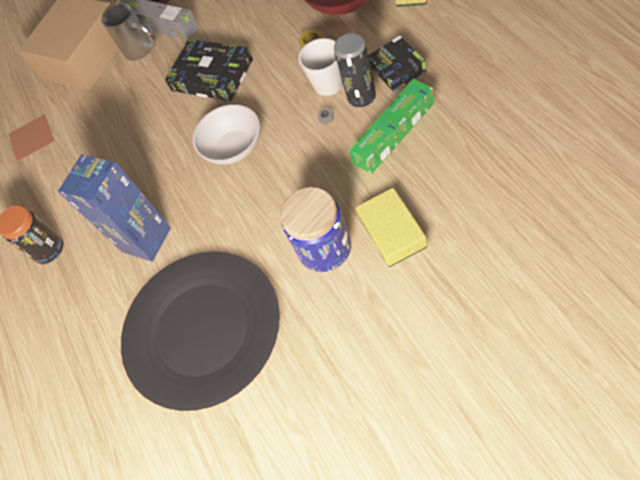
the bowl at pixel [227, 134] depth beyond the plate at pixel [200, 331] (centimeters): 17.8
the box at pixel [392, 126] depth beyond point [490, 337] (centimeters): 15.8
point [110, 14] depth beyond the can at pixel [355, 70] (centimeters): 23.5
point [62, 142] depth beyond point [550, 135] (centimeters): 23.3
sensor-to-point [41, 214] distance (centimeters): 121.2
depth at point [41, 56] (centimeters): 129.4
